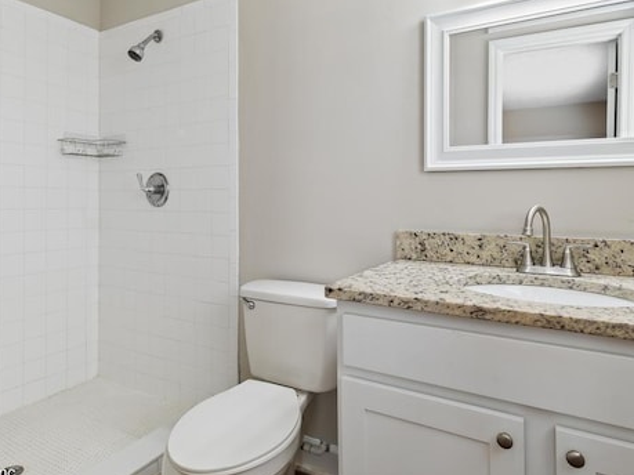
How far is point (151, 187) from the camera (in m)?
2.181
